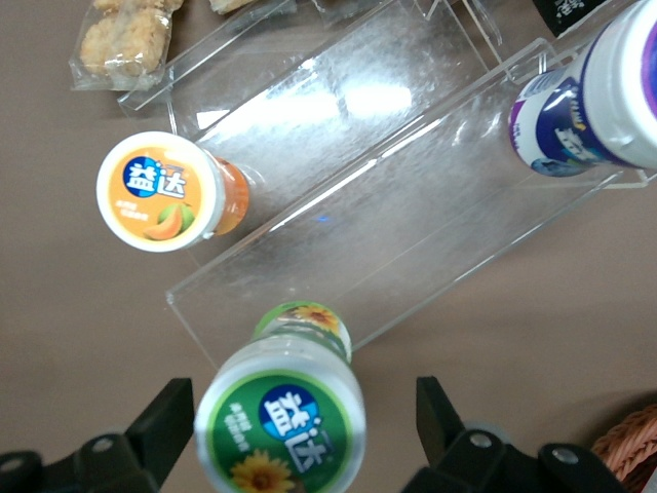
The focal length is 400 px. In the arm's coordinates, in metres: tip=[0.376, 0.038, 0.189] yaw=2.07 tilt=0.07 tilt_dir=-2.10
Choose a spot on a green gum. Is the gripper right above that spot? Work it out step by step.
Green gum: pixel (280, 421)
Spot straight below the gripper: (308, 382)
Offset right in the image ≈ -0.004 m
Offset up in the image ≈ 0.002 m
Image right, in the arm's axes = (cos(yaw), sin(yaw)) = (cos(2.07), sin(2.07)) = (-0.479, 0.878)
Image up, in the arm's axes = (-sin(yaw), cos(yaw)) = (-0.878, -0.479)
Move = offset right × image right + offset up × image up = -0.004 × (-0.479, 0.878) + 0.002 × (-0.878, -0.479) = (0.000, -0.004) m
Goal = tip + move = (0.376, 0.038) + (0.000, -0.004) = (0.376, 0.034) m
Distance to move = √(0.000² + (-0.004)²) = 0.004 m
Lined up (within 0.02 m)? 0.004 < 0.02, so yes
